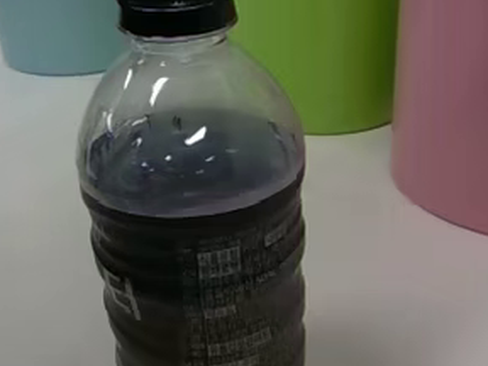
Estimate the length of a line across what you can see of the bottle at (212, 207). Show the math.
Actual size ≈ 6.3 cm
Edge pixels: (87, 207), (302, 207)
Apparent size = 302 − 87 = 215 px
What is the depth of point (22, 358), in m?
0.300
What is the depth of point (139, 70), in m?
0.178
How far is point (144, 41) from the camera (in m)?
0.174
